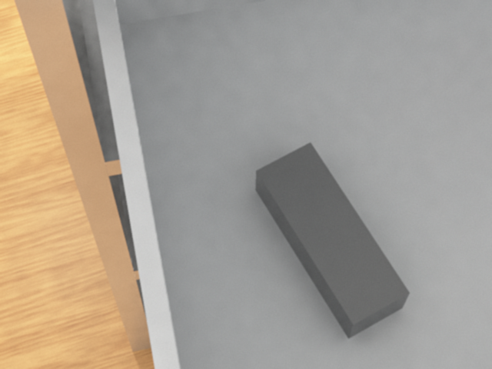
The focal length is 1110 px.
Query: Between pixel (x=298, y=208) and pixel (x=19, y=205), what's closest to the camera? Answer in JSON.
Result: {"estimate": "pixel (x=298, y=208)"}
Query: Less than 70 cm from the camera: is that where the block seen at (x=330, y=240) is? Answer in JSON.
Result: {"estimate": true}
Query: Less than 60 cm from the camera: is that where pixel (x=310, y=309) is? Answer in JSON.
Result: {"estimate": true}
Query: So how far away from us is pixel (x=397, y=220) in this picture? (in centimeters) Answer in JSON.
Result: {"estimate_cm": 50.7}
